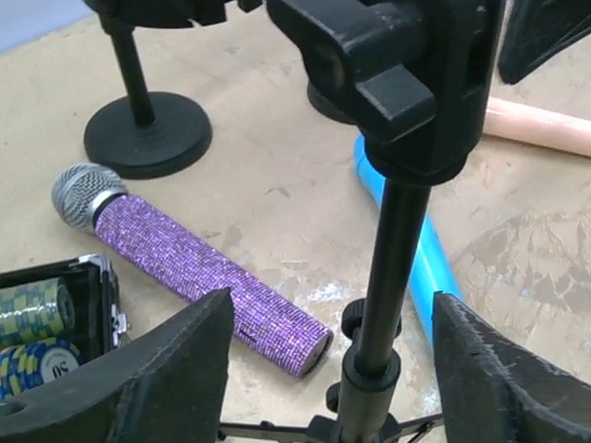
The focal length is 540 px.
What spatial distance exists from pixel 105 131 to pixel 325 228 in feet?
0.712

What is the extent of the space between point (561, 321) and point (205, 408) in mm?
325

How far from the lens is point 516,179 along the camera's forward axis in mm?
464

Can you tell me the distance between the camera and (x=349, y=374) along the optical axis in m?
0.170

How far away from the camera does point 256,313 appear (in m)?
0.340

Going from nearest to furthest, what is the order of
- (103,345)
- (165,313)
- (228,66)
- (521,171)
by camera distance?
(103,345)
(165,313)
(521,171)
(228,66)

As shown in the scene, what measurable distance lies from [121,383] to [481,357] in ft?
0.197

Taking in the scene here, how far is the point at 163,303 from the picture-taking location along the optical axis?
387 millimetres

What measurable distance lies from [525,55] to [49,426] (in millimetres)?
236

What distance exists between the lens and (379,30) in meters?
0.075

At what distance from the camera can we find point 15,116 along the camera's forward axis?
53.3 cm

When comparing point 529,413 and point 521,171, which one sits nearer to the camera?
point 529,413

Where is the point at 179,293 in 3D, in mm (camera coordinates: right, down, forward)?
(-76, 48, 369)

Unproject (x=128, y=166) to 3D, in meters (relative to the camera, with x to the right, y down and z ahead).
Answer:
(-0.138, -0.046, 0.466)

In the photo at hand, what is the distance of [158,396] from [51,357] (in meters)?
0.262

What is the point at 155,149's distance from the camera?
47.7 cm

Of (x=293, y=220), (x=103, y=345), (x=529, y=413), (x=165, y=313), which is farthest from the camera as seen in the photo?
(x=293, y=220)

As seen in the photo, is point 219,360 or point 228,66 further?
point 228,66

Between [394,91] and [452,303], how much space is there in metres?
0.068

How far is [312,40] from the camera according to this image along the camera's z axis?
77mm

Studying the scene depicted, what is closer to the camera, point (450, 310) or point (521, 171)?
point (450, 310)

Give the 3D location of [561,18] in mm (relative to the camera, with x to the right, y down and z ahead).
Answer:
(120, -92, 228)

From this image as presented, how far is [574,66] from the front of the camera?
59.2 centimetres
